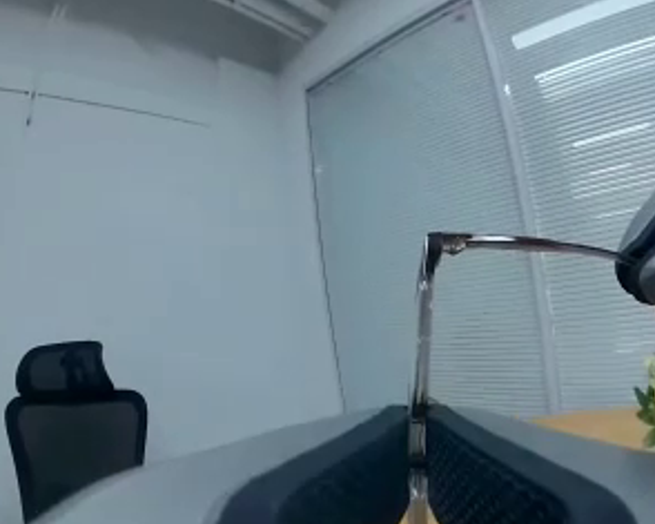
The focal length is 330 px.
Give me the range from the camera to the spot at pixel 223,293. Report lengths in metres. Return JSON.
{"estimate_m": 1.74}

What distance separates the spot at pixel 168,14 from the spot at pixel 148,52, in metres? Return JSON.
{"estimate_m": 0.32}

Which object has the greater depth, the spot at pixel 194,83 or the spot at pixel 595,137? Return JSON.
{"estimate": "spot at pixel 194,83"}

